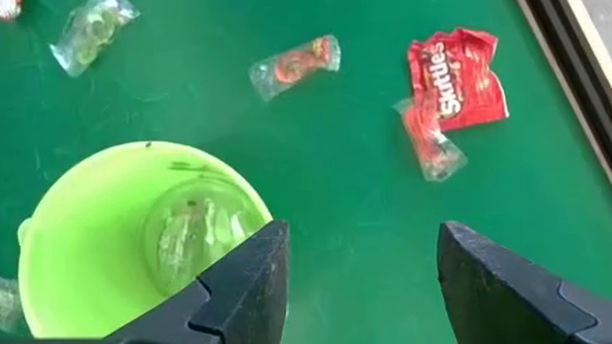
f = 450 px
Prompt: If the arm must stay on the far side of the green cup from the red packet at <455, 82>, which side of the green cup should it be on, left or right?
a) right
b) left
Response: b

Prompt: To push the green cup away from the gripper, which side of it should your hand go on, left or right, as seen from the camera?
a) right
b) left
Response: a

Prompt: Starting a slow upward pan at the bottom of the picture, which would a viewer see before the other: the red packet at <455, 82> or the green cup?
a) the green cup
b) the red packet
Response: a

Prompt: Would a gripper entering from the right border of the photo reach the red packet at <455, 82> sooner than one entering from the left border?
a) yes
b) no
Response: a

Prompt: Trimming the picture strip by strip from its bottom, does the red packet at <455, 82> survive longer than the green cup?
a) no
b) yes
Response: b

